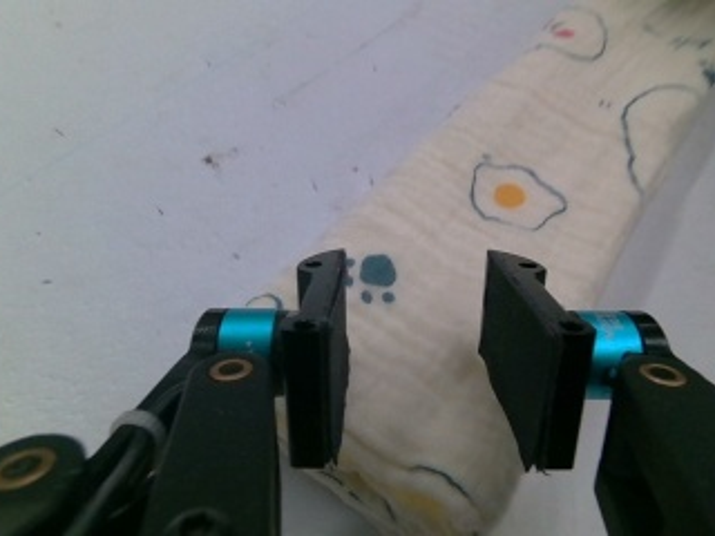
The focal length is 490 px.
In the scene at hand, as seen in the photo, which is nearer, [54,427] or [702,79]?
[54,427]

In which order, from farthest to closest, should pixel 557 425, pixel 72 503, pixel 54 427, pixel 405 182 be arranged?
pixel 405 182 > pixel 54 427 > pixel 557 425 > pixel 72 503

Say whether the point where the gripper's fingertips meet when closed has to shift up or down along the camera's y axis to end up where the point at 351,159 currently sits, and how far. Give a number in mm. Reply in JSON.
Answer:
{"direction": "up", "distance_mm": 48}

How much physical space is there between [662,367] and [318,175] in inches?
5.11

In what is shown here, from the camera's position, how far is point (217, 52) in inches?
8.35

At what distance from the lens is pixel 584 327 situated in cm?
7.1

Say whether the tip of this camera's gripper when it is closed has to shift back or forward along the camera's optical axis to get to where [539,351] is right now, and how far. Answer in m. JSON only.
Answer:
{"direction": "back", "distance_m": 0.039}

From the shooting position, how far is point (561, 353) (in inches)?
2.74

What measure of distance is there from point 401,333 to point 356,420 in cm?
2.4

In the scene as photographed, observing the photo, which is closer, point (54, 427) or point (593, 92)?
point (54, 427)

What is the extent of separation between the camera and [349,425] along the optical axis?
0.09 m

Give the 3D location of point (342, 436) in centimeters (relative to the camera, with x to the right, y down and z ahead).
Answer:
(-0.3, 3.2, 9.3)

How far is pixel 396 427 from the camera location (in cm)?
9.3

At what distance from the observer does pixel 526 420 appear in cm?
8.0

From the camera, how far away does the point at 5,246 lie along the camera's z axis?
0.493 feet

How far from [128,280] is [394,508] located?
0.10m

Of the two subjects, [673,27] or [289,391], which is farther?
[673,27]

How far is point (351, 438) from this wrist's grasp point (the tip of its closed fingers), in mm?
35

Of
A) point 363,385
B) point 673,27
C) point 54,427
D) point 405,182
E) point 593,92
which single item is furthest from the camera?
point 673,27

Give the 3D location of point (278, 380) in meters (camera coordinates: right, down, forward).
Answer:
(-0.013, 0.019, 0.080)

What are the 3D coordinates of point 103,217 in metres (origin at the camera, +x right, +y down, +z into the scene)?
(-0.082, -0.016, 0.159)

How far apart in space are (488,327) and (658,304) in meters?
0.09

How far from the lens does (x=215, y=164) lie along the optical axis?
17.5 cm

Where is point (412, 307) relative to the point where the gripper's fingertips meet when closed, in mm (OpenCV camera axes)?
(1, 2, 3)

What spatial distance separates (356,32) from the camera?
0.23 metres

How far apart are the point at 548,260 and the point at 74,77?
194 millimetres
